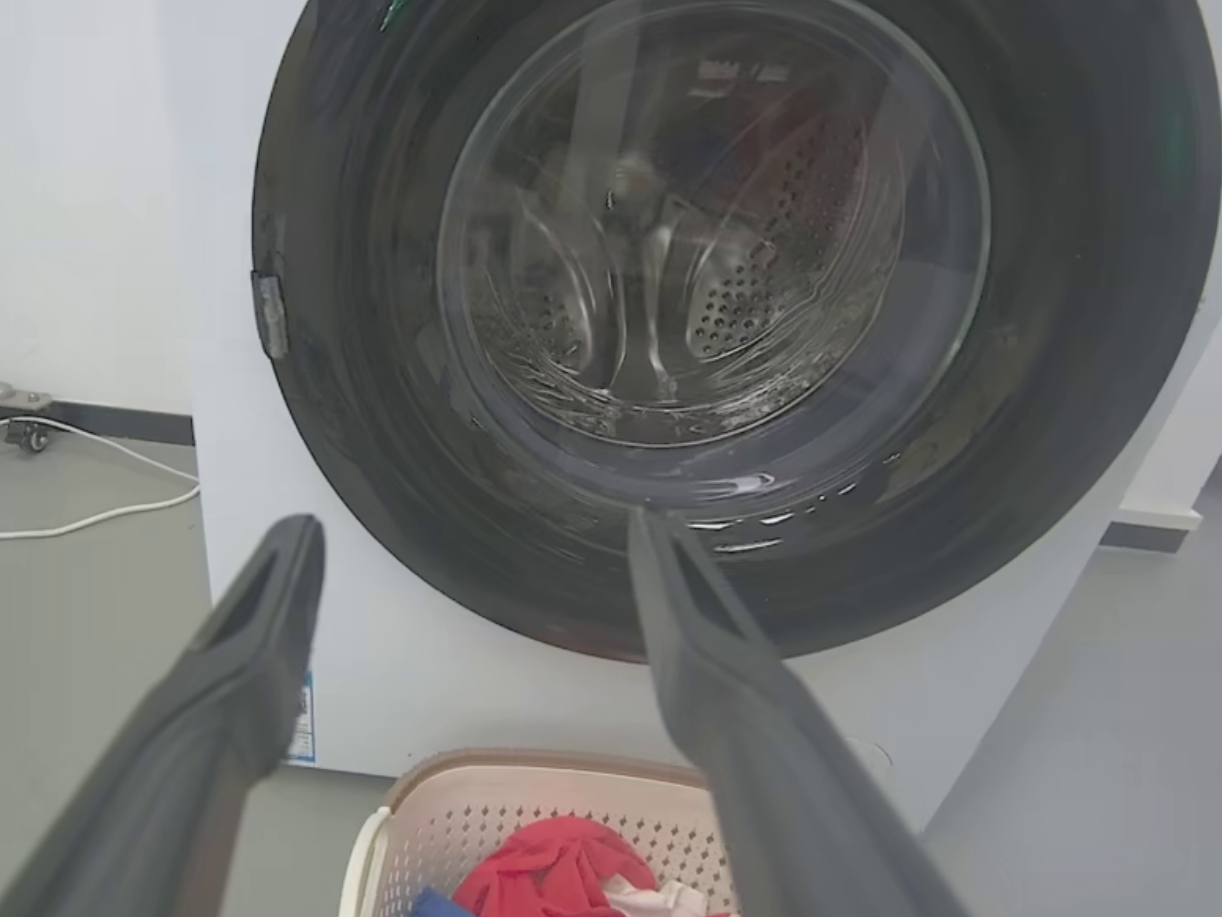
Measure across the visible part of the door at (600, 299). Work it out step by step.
Real size ≈ 49.4 cm
Endpoints: (254, 299), (1199, 299)
Apparent size = 1199 − 254 = 945 px
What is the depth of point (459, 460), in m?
0.487
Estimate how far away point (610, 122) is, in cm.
42.8
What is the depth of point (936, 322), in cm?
45.0
